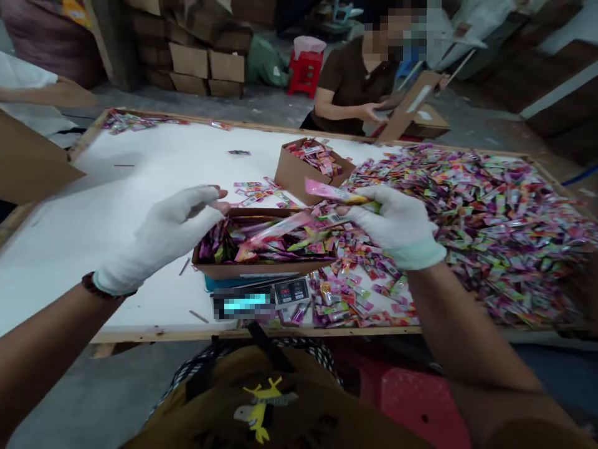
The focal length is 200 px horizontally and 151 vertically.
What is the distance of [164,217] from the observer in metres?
0.192

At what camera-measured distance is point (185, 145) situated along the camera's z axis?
850 millimetres

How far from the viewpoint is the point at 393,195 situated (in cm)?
22.6

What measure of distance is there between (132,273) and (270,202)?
2.137 feet

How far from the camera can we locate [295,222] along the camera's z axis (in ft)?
0.922

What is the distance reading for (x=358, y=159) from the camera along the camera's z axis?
1.110 meters

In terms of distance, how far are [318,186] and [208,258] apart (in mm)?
250

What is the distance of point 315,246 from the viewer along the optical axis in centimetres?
37.7

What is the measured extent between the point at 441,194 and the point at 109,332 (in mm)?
1184

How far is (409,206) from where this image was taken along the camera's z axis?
22.2 cm

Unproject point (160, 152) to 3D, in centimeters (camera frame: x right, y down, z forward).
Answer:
(-60.3, -41.6, 80.0)

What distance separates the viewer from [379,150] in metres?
1.167

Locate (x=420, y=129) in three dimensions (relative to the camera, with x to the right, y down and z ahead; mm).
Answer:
(798, -839, 1397)

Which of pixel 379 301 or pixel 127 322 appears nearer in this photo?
pixel 127 322

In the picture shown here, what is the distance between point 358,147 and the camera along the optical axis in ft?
3.803

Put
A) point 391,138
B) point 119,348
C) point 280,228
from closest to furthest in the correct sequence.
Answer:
1. point 280,228
2. point 119,348
3. point 391,138

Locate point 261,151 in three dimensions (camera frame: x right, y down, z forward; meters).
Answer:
(-0.181, -0.460, 0.926)

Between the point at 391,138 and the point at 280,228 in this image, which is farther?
the point at 391,138

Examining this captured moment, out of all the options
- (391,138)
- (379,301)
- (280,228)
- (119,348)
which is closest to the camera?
(280,228)

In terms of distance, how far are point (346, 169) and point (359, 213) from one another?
54.4 centimetres

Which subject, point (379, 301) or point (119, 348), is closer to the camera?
point (119, 348)

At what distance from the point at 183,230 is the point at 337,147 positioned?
1.168 meters

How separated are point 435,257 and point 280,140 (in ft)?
3.306
